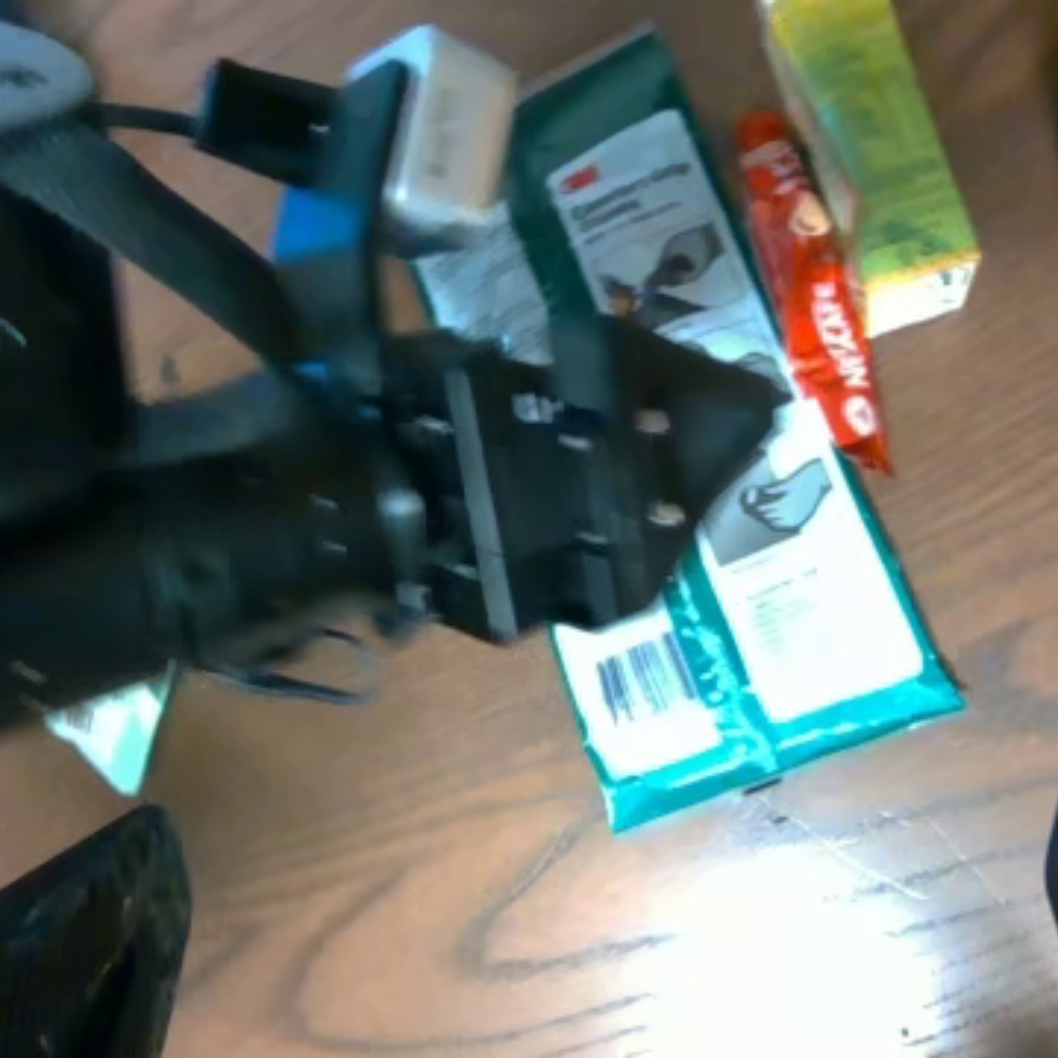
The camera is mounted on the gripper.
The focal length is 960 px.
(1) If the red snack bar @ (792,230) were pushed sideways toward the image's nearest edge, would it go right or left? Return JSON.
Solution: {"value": "right"}
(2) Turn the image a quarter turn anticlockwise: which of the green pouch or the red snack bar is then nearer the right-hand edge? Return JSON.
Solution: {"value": "the green pouch"}
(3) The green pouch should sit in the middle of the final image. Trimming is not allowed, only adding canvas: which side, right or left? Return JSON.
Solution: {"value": "right"}
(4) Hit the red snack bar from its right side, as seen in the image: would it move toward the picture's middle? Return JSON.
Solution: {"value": "yes"}
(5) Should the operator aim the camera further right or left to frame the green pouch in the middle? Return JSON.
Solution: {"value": "right"}
